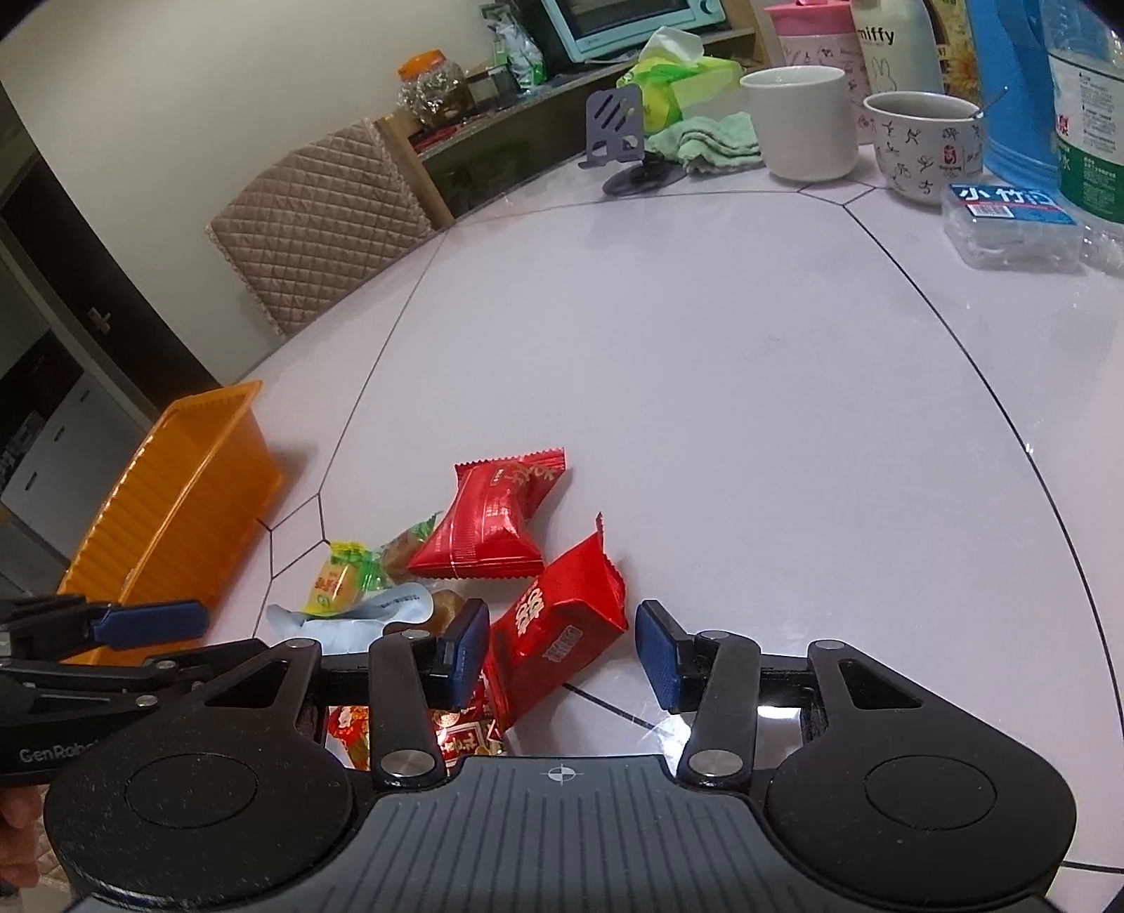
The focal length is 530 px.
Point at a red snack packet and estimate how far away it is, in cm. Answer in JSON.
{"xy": [567, 616], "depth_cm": 15.1}
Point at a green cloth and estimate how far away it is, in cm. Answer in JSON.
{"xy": [704, 144], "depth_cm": 36.3}
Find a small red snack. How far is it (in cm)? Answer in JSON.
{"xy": [482, 537], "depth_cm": 18.6}
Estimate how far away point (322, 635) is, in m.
0.194
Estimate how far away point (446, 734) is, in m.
0.158
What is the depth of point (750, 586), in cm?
16.7
